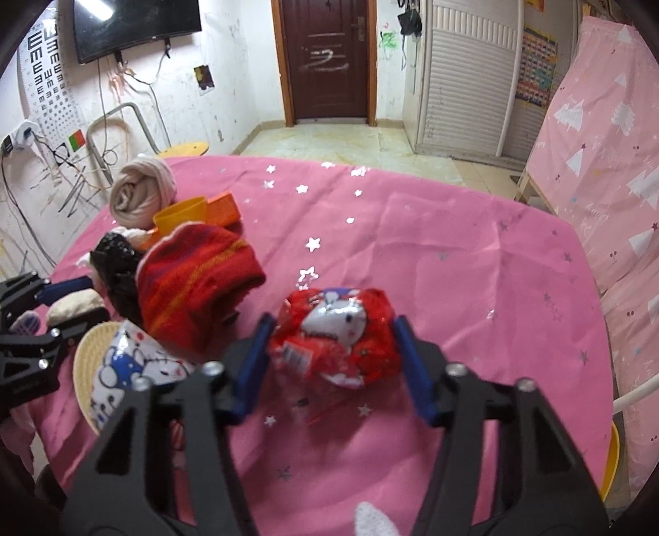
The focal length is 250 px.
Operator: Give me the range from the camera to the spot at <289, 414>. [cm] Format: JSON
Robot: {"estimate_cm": 10.5}
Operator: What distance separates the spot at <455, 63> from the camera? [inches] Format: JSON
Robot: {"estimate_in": 47.4}
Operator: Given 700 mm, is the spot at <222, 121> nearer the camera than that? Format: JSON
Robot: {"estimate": false}
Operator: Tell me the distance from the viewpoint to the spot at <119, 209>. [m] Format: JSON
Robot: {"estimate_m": 0.171}
